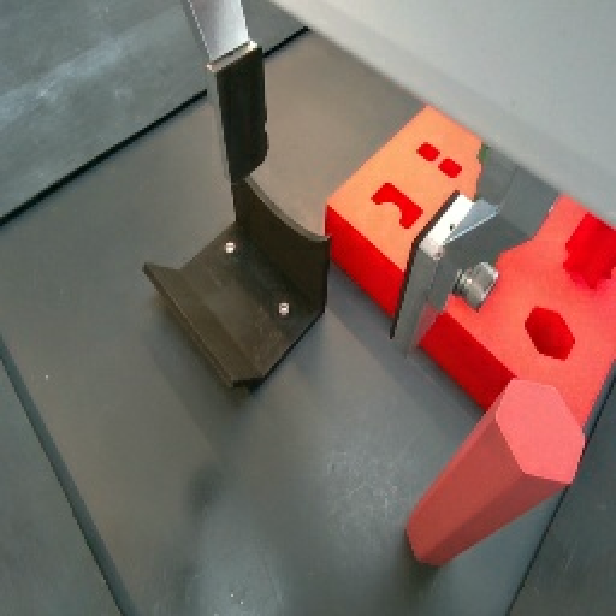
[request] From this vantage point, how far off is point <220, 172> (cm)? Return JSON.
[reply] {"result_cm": 43}
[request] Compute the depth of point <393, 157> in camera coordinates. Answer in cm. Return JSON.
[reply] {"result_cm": 36}
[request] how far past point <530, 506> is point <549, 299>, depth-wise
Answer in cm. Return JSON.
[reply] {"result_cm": 14}
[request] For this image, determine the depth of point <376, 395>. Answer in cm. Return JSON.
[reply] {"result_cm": 31}
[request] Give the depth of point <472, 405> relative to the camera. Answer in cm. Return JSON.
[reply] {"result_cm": 31}
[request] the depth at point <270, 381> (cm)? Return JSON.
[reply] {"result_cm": 32}
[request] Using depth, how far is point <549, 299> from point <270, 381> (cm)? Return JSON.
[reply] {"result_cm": 23}
